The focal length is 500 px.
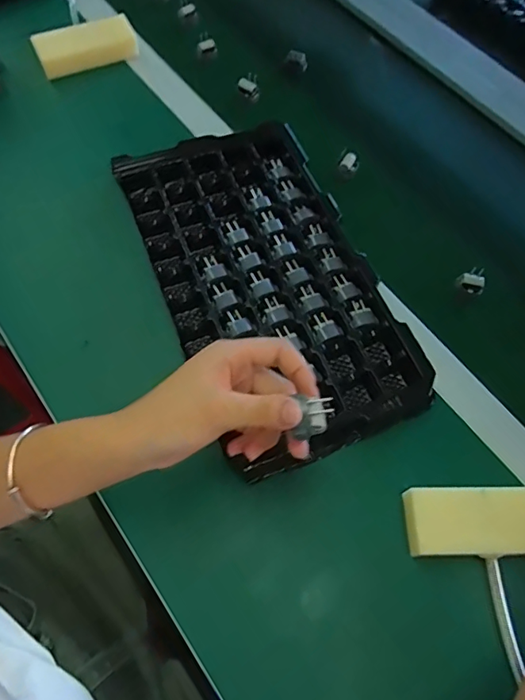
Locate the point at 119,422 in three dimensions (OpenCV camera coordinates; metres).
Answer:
(-0.093, 0.047, 0.325)

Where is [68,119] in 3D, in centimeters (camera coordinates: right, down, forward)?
(-25.0, -29.7, 64.0)

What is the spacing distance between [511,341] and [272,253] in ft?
2.386

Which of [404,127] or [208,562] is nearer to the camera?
[208,562]

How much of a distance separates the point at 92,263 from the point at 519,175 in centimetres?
78.0

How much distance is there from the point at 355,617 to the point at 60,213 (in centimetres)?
61.0

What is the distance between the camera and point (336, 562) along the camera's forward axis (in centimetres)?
45.9

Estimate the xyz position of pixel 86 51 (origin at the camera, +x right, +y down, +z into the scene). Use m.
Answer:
(-0.219, -0.369, 0.617)

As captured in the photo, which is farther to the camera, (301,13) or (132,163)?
(301,13)

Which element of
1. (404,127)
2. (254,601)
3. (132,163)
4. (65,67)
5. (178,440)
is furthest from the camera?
(404,127)

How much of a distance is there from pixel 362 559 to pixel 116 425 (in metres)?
0.267

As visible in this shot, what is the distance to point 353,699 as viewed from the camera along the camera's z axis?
389 millimetres

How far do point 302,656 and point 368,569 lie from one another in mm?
91

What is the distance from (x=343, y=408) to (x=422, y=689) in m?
0.216

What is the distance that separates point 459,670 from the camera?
0.369 meters

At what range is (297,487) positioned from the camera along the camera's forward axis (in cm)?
49.9

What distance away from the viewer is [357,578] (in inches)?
17.56

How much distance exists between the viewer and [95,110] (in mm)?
646

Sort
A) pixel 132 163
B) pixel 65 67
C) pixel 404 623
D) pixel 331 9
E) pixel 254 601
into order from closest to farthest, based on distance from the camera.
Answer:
pixel 404 623, pixel 254 601, pixel 132 163, pixel 65 67, pixel 331 9

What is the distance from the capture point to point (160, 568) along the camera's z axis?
0.465m

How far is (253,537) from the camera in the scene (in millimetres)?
484

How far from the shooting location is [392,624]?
41.3cm

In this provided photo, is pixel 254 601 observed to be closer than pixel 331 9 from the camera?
Yes
